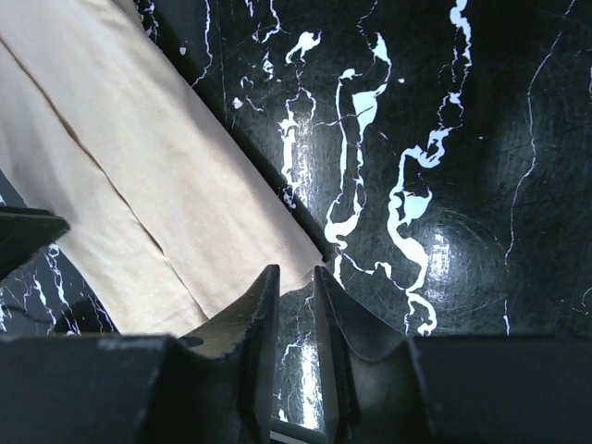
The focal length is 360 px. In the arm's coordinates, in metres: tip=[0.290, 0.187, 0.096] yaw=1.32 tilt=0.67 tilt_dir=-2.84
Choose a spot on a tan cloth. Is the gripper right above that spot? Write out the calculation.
Tan cloth: at (112, 145)
Where the gripper would land: (349, 217)
Gap right in the image ≈ -0.182 m
Gap up in the image ≈ 0.039 m
Image right, in the arm's axes = (cos(yaw), sin(yaw)) = (cos(1.32), sin(1.32)) = (0.248, 0.969)
Image up, in the arm's axes = (-sin(yaw), cos(yaw)) = (-0.969, 0.248)
Move = gap right · image right + gap up · image up = -0.182 · (0.248, 0.969) + 0.039 · (-0.969, 0.248) = (-0.083, -0.167) m
New position = tip + move = (0.290, 0.187) + (-0.083, -0.167) = (0.207, 0.020) m
Length of the move = √((-0.083)² + (-0.167)²) = 0.186 m
Lined up (within 0.02 m)? 0.186 ≥ 0.02, so no
